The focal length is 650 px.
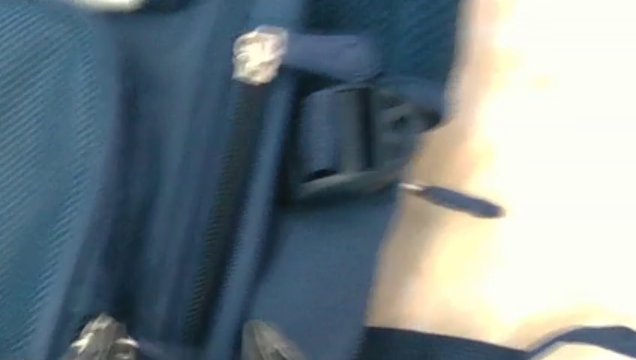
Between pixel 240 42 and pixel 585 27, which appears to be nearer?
pixel 240 42

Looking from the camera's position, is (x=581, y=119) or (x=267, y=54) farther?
(x=581, y=119)

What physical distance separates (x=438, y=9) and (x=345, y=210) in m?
0.07

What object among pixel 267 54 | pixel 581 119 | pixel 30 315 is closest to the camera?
pixel 30 315

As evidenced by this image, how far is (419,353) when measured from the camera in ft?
0.71

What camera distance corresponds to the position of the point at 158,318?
0.15 metres

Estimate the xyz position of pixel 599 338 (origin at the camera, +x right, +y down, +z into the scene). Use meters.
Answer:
(0.088, 0.051, 0.220)

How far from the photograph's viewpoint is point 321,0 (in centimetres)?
20.0

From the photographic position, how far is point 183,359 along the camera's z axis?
0.15m

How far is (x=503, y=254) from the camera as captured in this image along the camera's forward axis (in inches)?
9.24

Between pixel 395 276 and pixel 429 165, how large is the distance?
4.2 cm

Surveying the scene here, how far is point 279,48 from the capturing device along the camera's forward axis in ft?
0.60

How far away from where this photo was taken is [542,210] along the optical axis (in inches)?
9.32

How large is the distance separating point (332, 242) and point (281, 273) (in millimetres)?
18

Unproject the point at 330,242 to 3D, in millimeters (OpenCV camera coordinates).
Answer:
(3, 17, 179)

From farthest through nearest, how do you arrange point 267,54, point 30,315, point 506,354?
point 506,354
point 267,54
point 30,315

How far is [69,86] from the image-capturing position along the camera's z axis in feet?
0.51

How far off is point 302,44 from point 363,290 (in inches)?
2.74

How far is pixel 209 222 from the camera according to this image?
0.538 ft

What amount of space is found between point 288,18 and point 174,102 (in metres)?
0.04

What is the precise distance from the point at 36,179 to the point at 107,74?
0.03 meters

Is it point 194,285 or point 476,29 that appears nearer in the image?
point 194,285

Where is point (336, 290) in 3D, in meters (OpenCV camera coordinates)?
(0.004, 0.030, 0.178)
